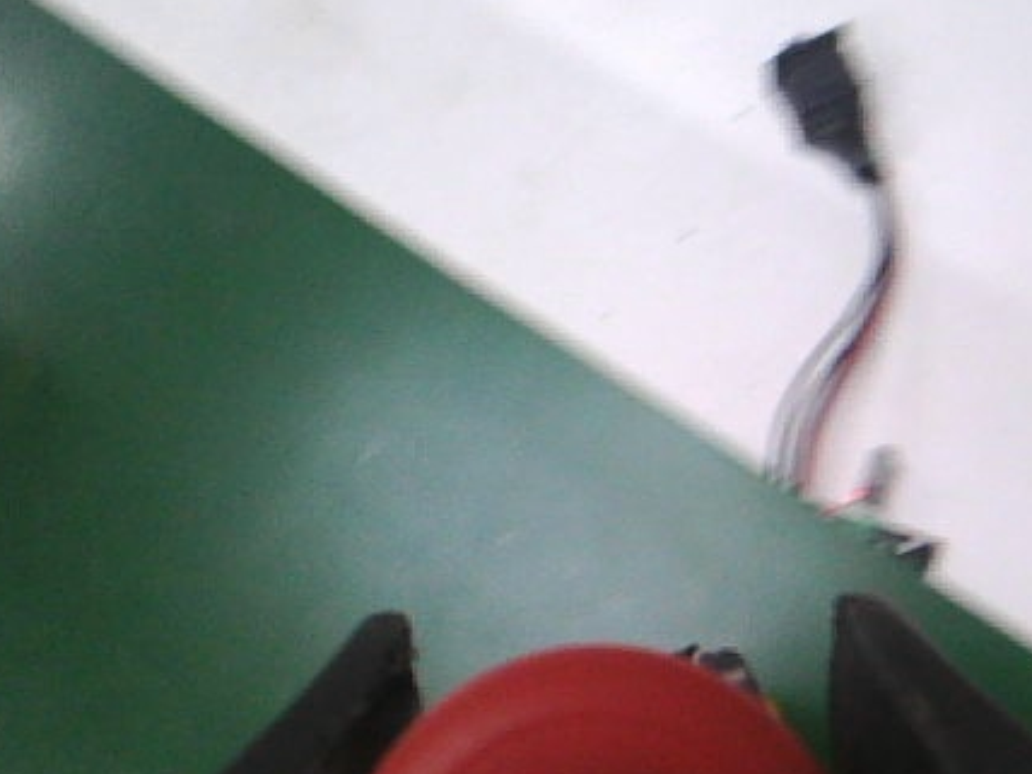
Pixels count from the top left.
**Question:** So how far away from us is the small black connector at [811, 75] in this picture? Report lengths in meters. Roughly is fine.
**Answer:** 0.29 meters

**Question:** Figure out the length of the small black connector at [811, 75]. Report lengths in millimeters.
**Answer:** 34 millimeters

